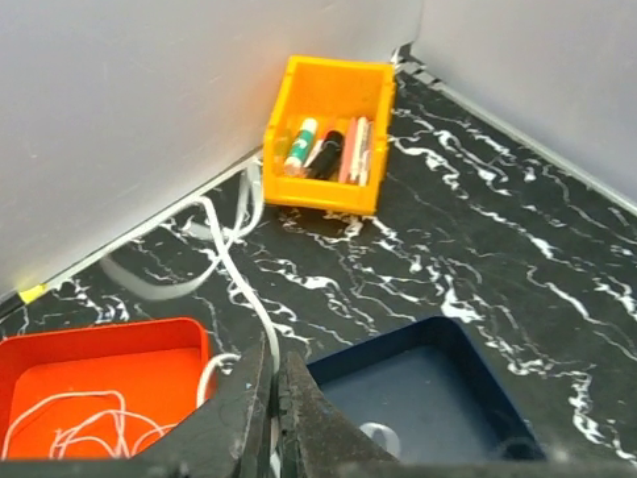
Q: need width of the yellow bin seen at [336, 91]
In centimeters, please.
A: 12.4 cm
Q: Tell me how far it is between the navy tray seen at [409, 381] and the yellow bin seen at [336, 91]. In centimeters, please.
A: 35.3 cm
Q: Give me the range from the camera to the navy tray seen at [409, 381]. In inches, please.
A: 20.0 in
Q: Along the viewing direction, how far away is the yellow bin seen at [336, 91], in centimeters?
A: 66.4 cm
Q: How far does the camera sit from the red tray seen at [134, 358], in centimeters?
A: 52.6 cm
